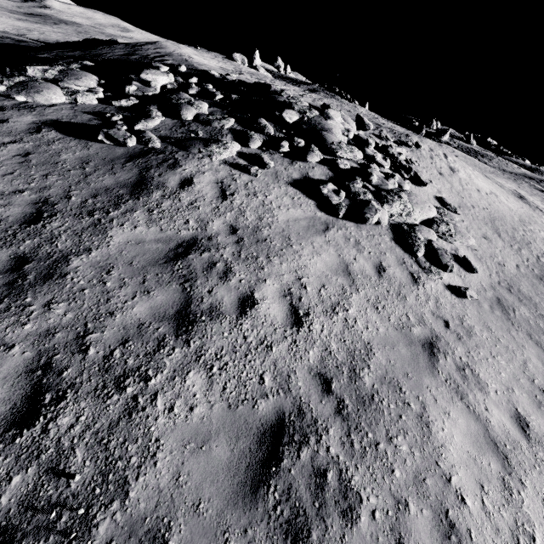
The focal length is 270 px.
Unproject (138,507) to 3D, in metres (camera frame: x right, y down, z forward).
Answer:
(-1.45, 2.56, 2.96)

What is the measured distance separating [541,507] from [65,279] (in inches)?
336

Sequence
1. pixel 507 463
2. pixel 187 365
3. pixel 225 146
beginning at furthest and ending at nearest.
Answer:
pixel 225 146 > pixel 507 463 > pixel 187 365

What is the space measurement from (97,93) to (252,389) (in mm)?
11869

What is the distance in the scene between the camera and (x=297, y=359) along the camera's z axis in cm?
486

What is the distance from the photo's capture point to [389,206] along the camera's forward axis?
9195 millimetres

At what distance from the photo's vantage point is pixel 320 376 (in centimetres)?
476

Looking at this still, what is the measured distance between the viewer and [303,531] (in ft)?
10.3

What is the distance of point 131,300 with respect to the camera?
4.80m

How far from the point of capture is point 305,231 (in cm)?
758

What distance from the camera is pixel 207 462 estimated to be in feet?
11.2

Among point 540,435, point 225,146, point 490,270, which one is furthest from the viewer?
point 490,270

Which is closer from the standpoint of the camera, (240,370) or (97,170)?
(240,370)

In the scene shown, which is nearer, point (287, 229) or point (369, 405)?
point (369, 405)

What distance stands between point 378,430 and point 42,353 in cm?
513

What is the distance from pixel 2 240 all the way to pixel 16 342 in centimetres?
251

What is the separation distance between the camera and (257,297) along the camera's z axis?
18.1 ft

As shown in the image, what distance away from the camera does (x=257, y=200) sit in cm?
796

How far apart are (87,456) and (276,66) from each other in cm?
7710

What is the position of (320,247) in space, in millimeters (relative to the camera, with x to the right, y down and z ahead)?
(1284, -648, 7273)

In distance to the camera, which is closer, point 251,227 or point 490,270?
point 251,227

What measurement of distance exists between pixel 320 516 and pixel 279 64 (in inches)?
3056

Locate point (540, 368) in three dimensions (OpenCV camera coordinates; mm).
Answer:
(6536, 2351, 6629)
